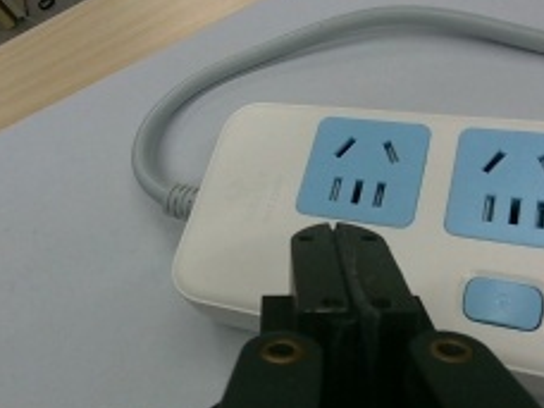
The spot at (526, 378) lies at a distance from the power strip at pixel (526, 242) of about 3.3 centimeters.
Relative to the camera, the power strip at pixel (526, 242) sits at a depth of 12.7 centimeters.
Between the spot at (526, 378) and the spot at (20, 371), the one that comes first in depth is the spot at (526, 378).
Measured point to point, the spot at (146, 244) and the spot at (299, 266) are 11.5 centimeters apart.
